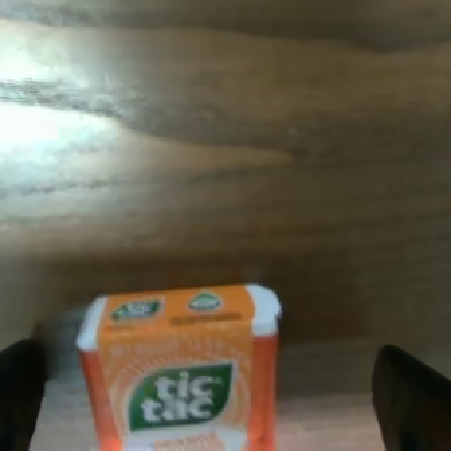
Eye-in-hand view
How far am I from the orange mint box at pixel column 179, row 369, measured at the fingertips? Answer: about 0.021 m
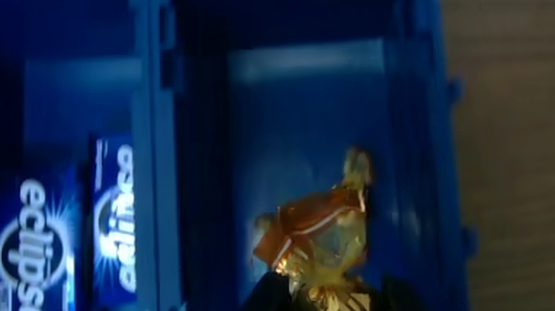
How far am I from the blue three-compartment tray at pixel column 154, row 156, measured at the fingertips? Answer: about 0.085 m
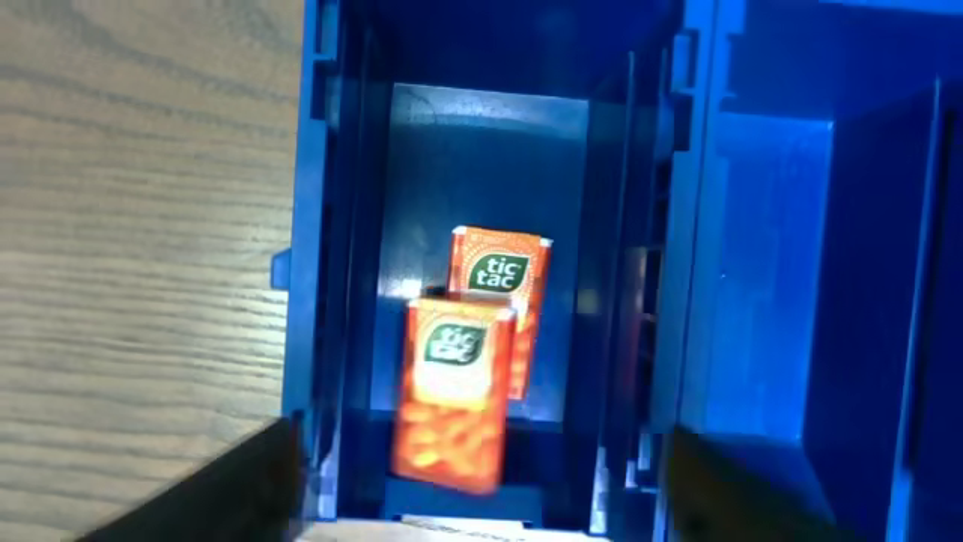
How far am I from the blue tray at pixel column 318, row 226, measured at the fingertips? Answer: about 0.058 m
